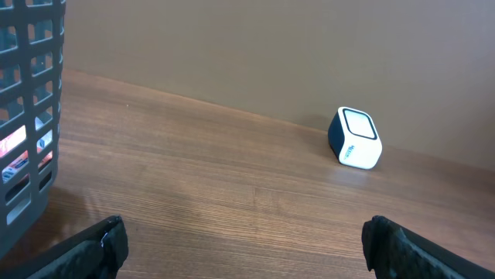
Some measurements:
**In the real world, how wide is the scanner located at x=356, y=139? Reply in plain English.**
Best guess: 120 mm.

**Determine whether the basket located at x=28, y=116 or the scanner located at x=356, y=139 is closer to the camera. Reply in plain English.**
The nearer one is the basket.

